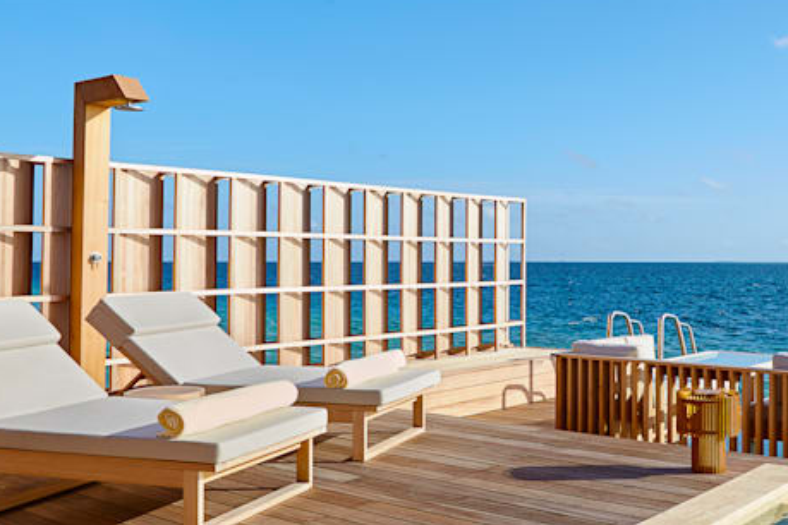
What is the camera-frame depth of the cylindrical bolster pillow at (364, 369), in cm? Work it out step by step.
Edge pixels: (323, 382), (405, 355)
Real size across the view ≈ 42.7 cm
Size in pixels = √((405 - 323)² + (382 - 355)²) = 86 px
Focal length ≈ 880 px
Distance = focal length × real size / size in pixels = 880 × 42.7 / 86 = 436.9 cm
